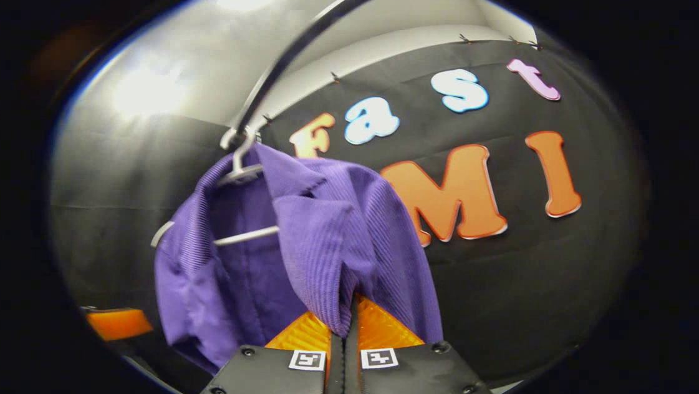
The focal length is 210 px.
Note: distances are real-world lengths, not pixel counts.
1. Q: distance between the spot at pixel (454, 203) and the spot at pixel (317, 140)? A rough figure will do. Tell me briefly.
Around 68 centimetres.
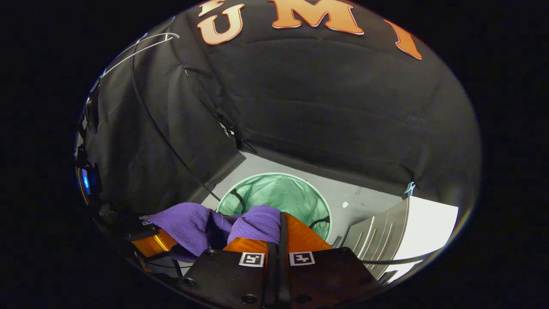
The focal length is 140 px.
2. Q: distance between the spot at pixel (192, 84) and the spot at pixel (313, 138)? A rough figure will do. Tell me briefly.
Around 92 centimetres.
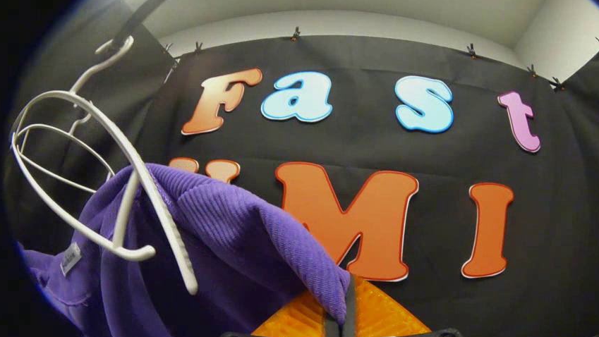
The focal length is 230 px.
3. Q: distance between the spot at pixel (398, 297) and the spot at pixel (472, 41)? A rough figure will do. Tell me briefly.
Around 183 centimetres.
